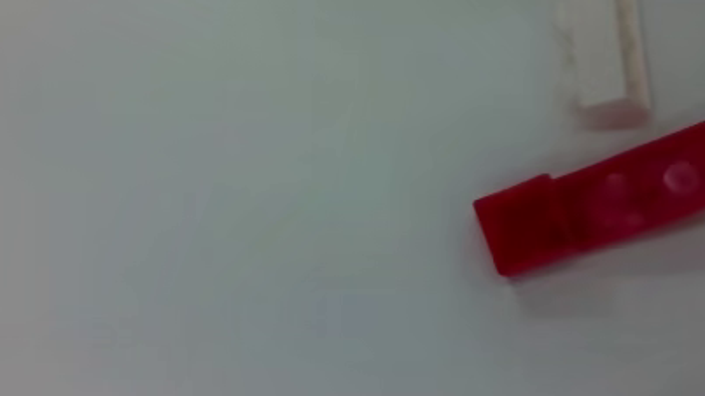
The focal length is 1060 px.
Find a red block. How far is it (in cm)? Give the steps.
Position in the image: (541, 221)
Opposite edges: (595, 165), (619, 240)
Size in pixels = sqrt((619 - 595)^2 + (240 - 165)^2) = 79 px
Actual size: about 1.5 cm
Depth = focal length * actual size / size in pixels = 1060 * 1.5 / 79 = 20.1 cm
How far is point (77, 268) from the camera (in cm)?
20.7
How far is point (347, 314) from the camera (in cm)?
20.6
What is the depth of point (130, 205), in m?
0.21
